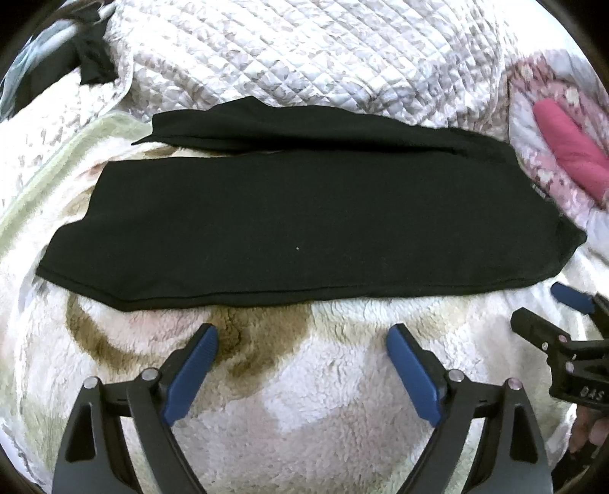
- the black pants located at (304, 220)–pixel (258, 379) distance: 0.101 m
- distance camera to the black pants located at (304, 220): 0.153 m
- pixel (431, 257) depth from viewpoint: 0.135 m
- pixel (171, 122) depth: 0.224 m
- viewer distance to the fleecy blanket located at (304, 398): 0.091 m
- camera depth of pixel (258, 379): 0.097 m
- distance camera to pixel (195, 127): 0.212 m
- pixel (285, 135) observed depth: 0.219 m
